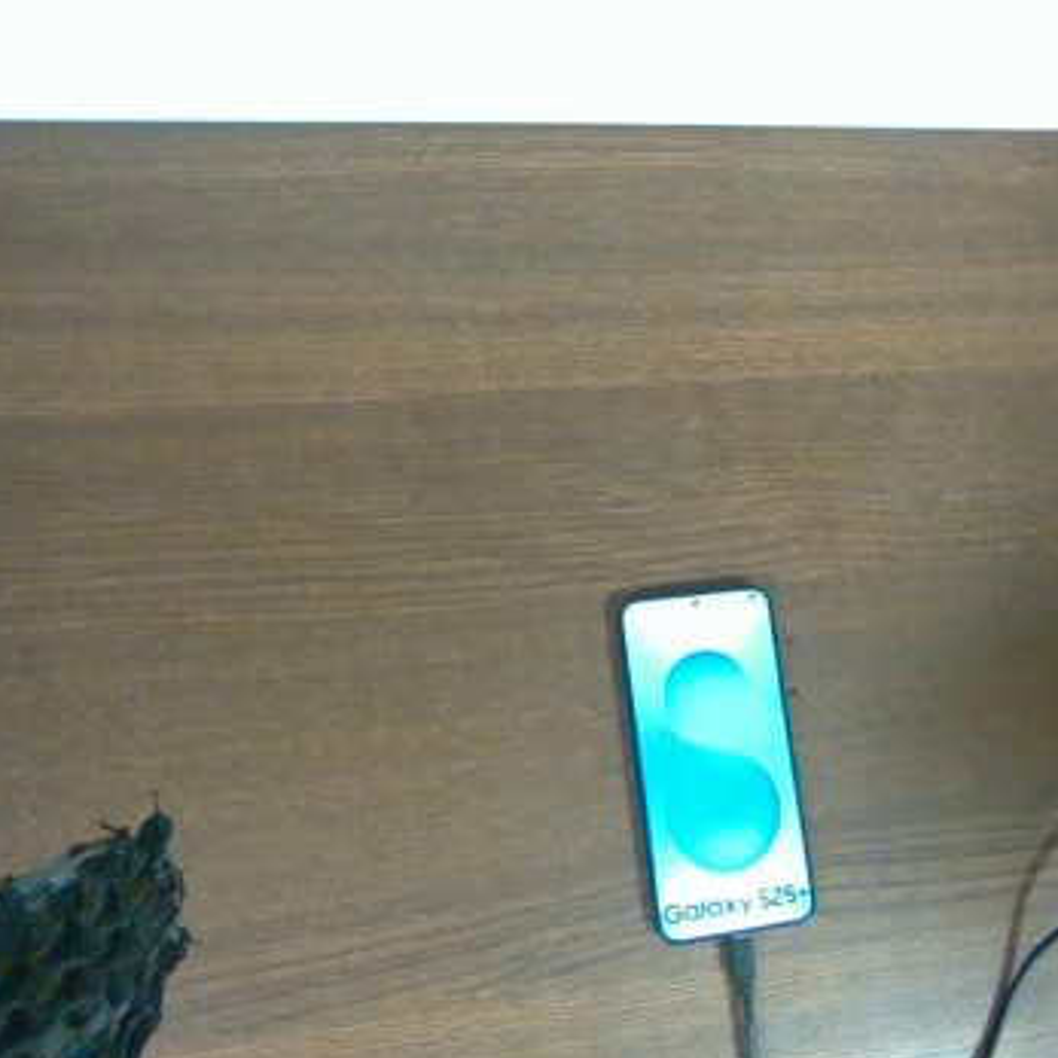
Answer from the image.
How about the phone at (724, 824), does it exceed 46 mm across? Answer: Yep
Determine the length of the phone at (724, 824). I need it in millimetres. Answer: ~160 mm
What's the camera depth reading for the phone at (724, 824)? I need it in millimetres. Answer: ~461 mm
